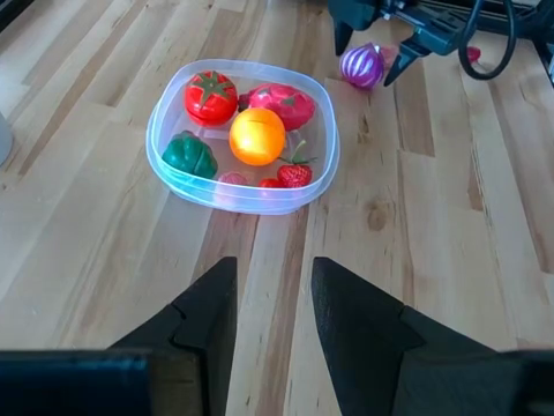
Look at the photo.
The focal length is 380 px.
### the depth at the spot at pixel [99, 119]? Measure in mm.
The camera is 368 mm from the spot at pixel [99, 119].

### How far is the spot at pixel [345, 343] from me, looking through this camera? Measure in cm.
It's about 8.1 cm away.

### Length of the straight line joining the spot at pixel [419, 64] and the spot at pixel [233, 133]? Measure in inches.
roughly 12.7 in

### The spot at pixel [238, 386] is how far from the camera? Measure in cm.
Looks like 25.5 cm.

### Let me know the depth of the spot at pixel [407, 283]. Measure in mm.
It's about 320 mm away.

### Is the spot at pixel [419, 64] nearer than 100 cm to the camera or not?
yes

